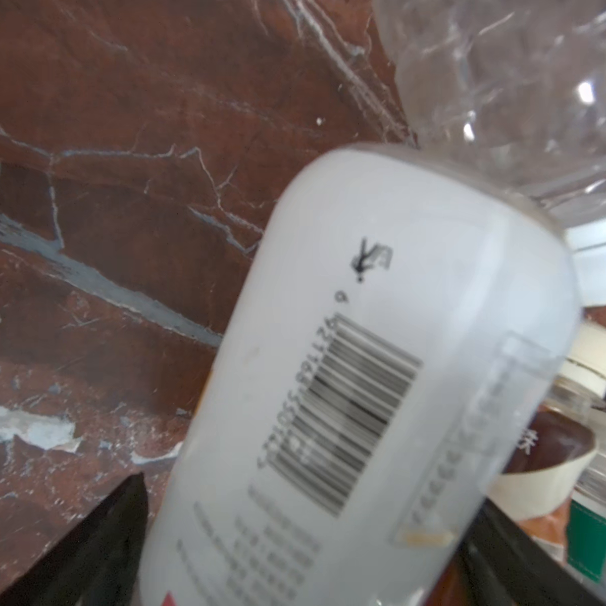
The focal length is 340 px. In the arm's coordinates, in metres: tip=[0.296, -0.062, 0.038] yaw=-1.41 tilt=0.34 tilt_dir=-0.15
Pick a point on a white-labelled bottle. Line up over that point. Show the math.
White-labelled bottle: pixel (406, 263)
Spot straight below the gripper: (282, 436)
Error right in the image: about 0.015 m
Error up in the image: about 0.061 m
Image right, in the arm's axes = (cos(yaw), sin(yaw)) = (cos(-1.41), sin(-1.41)) = (0.160, -0.987)
Image up, in the arm's axes = (-sin(yaw), cos(yaw)) = (0.987, 0.160)
Move = error right * image right + error up * image up = 0.015 * (0.160, -0.987) + 0.061 * (0.987, 0.160) = (0.063, -0.005) m
New position = tip + move = (0.296, -0.062) + (0.063, -0.005) = (0.359, -0.067) m
Distance to move = sqrt(0.063^2 + (-0.005)^2) = 0.063 m
Lined up before the move (within 0.02 m)? 0.063 >= 0.02, so no
